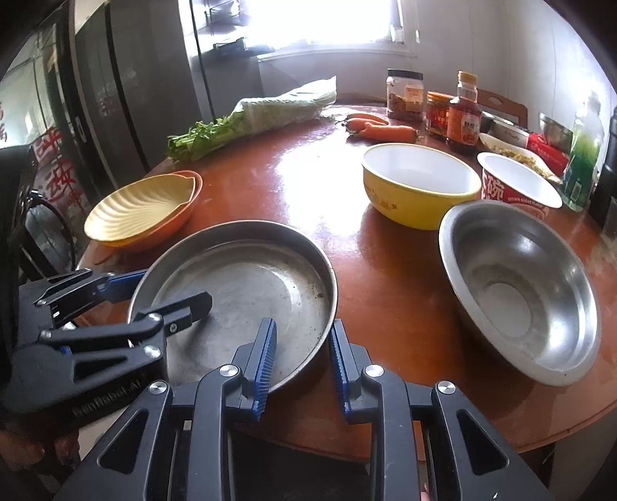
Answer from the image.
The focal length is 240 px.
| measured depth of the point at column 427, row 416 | 2.4 inches. |
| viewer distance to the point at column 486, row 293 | 5.3 inches. |
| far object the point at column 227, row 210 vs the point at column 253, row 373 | The point at column 227, row 210. |
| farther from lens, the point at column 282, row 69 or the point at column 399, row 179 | The point at column 282, row 69. |
